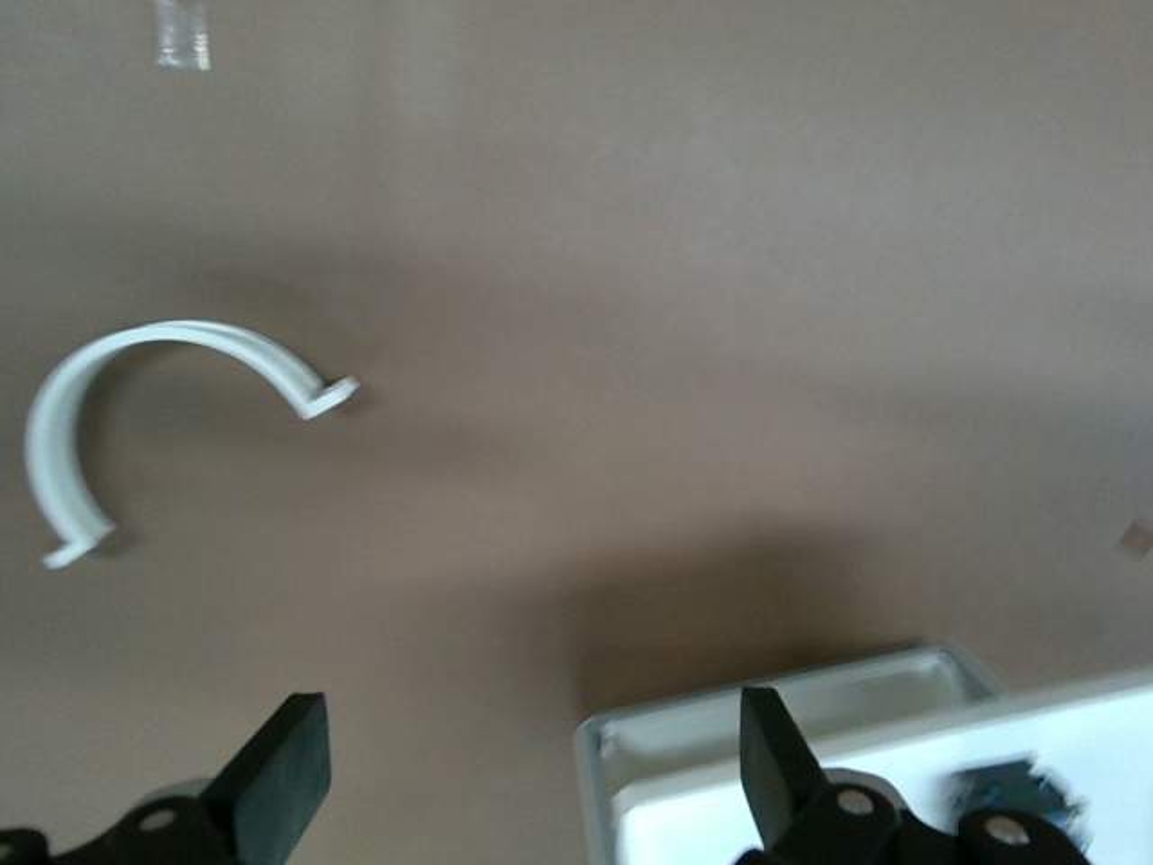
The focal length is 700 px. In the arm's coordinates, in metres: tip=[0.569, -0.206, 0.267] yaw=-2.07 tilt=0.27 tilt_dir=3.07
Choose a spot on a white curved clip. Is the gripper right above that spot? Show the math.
White curved clip: at (62, 494)
Spot straight below the gripper: (511, 396)
Offset right in the picture ~ -0.253 m
Offset up in the picture ~ -0.038 m
Picture right, in the arm's axes = (cos(yaw), sin(yaw)) = (cos(-2.07), sin(-2.07)) = (-0.479, -0.878)
Picture up, in the arm's axes = (-sin(yaw), cos(yaw)) = (0.878, -0.479)
Move = offset right * picture right + offset up * picture up = -0.253 * (-0.479, -0.878) + (-0.038) * (0.878, -0.479) = (0.088, 0.240) m
Target = tip + move = (0.569, -0.206) + (0.088, 0.240) = (0.657, 0.034) m
Length of the move = sqrt(0.088**2 + 0.240**2) = 0.256 m
Lined up (within 0.02 m)? 0.256 >= 0.02, so no
